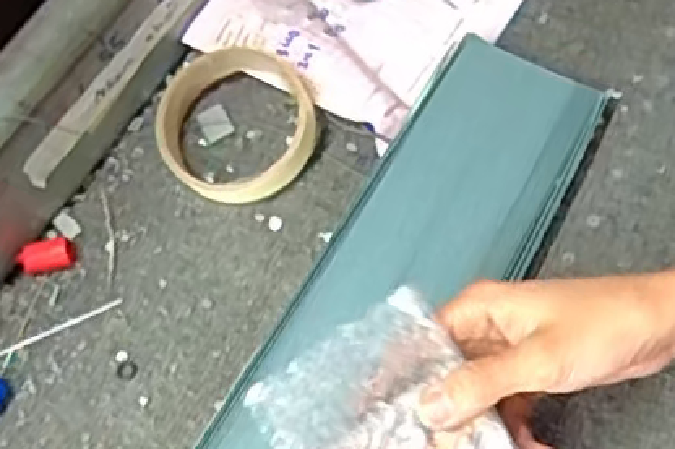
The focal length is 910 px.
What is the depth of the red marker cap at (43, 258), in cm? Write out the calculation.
Endpoints: (16, 262), (75, 248)
Real size ≈ 3.3 cm
Size in pixels = √((75 - 16)² + (262 - 248)²) = 61 px
Distance = focal length × real size / size in pixels = 910 × 3.3 / 61 = 49.2 cm
